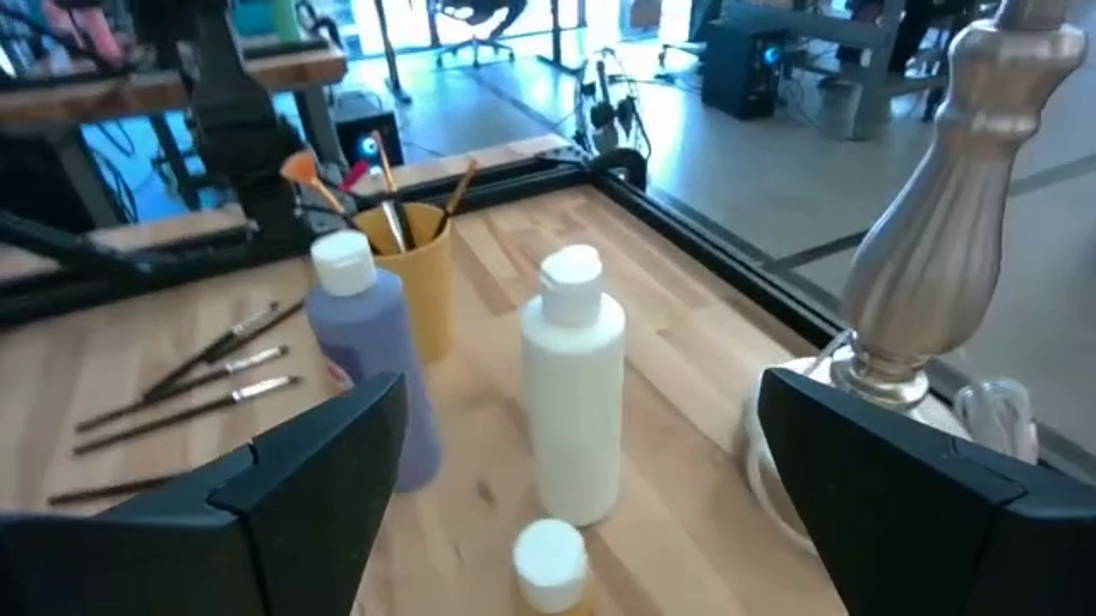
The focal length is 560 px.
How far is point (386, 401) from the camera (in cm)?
9.3
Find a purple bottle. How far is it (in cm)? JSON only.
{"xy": [365, 349], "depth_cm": 27.8}
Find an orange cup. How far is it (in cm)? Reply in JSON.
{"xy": [415, 272], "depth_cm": 38.6}
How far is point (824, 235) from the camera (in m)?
2.175
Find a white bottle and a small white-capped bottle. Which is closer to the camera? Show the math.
White bottle: at (574, 385), depth ≈ 25.4 cm
Small white-capped bottle: at (548, 562), depth ≈ 20.0 cm
Comparison: 20.0 < 25.4
Closer: small white-capped bottle
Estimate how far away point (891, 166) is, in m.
2.661
